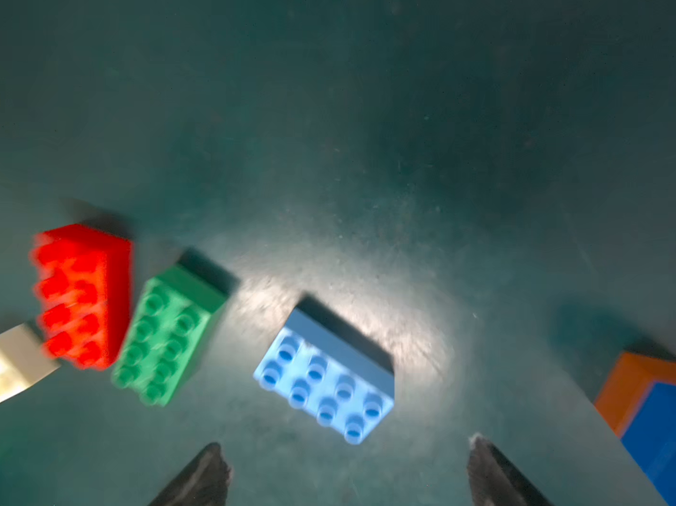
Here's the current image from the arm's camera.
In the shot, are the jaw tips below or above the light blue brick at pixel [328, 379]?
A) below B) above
A
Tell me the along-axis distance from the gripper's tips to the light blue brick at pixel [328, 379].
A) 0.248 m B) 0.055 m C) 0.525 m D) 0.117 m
B
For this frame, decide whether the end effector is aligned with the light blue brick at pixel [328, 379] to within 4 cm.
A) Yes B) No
A
